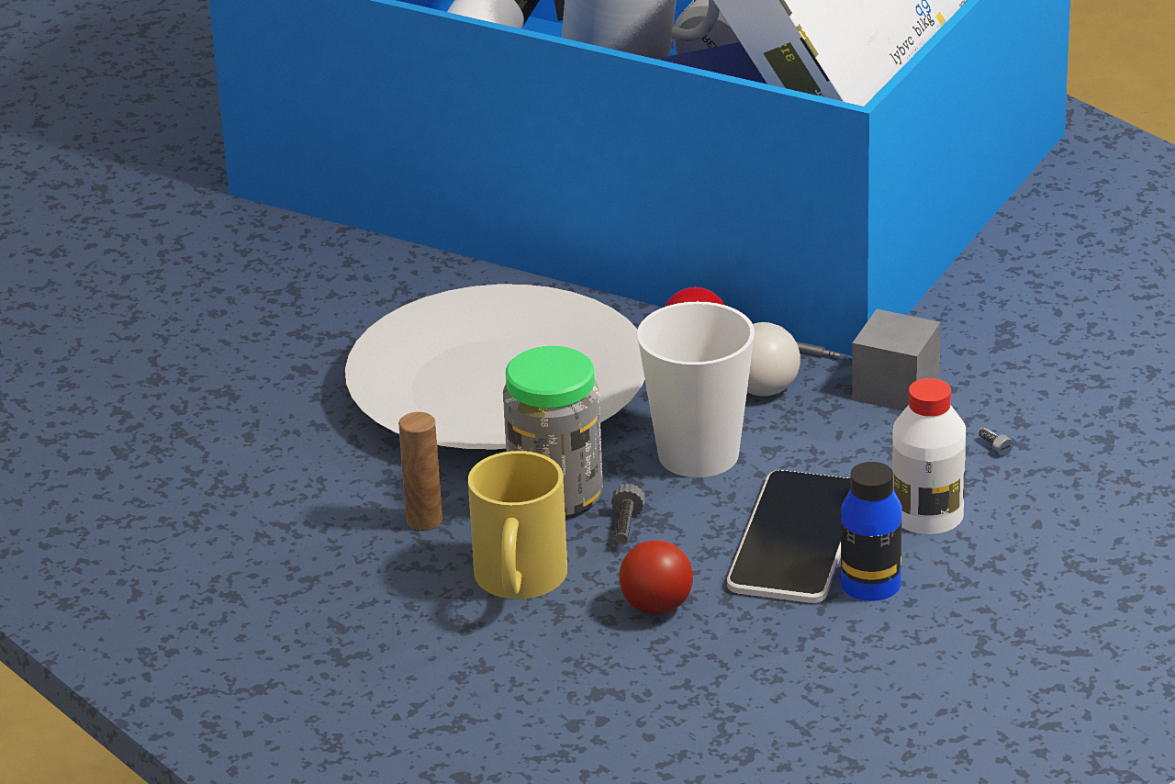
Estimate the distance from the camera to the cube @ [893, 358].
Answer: 8.9 feet
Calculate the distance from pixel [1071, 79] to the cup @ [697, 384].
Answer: 6.4 feet
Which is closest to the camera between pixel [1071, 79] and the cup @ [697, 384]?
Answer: The cup @ [697, 384]
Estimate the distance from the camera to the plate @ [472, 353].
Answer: 9.3 feet
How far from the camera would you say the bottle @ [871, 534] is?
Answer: 8.2 feet
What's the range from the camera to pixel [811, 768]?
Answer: 7.8 feet
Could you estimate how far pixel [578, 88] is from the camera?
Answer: 9.2 feet
